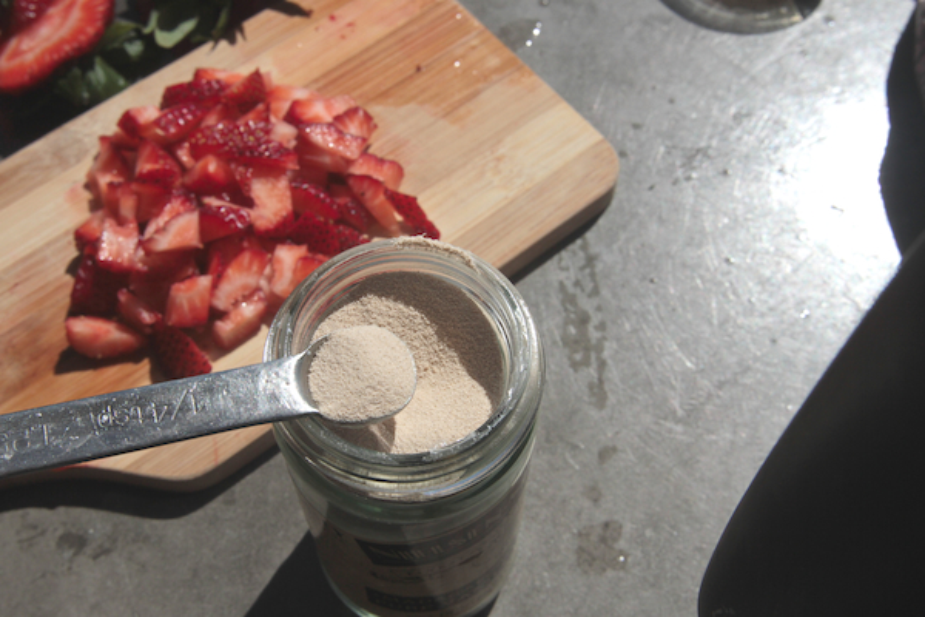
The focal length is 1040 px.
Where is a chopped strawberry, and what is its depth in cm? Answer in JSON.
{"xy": [100, 337], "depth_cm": 27.8}
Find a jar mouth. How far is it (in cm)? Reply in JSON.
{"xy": [440, 457], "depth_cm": 18.0}
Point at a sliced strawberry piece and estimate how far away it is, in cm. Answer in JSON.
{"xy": [324, 235], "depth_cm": 29.0}
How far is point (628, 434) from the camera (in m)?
0.286
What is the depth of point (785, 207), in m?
0.319
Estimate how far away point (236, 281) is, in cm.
28.4
